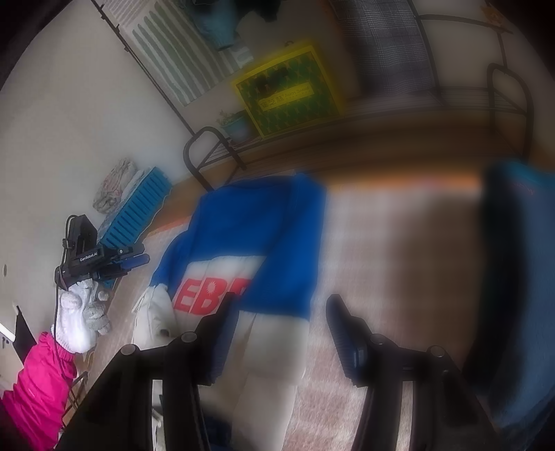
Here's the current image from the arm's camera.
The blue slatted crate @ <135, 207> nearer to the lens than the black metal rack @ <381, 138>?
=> No
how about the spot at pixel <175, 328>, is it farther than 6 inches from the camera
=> Yes
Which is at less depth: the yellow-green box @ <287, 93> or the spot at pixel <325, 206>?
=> The spot at pixel <325, 206>
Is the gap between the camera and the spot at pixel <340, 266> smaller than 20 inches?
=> Yes
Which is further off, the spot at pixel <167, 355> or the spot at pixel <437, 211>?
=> The spot at pixel <437, 211>
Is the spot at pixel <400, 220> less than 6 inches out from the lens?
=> No
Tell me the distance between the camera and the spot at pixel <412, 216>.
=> Approximately 7.9 inches
